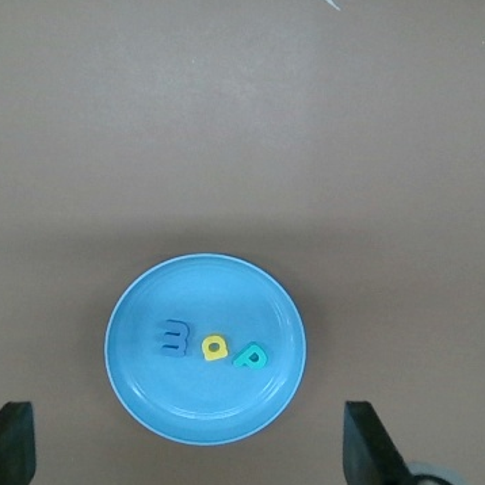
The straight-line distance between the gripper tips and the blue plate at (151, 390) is 39.4 centimetres.
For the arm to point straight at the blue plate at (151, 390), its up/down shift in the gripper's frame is 15.0 centimetres down.
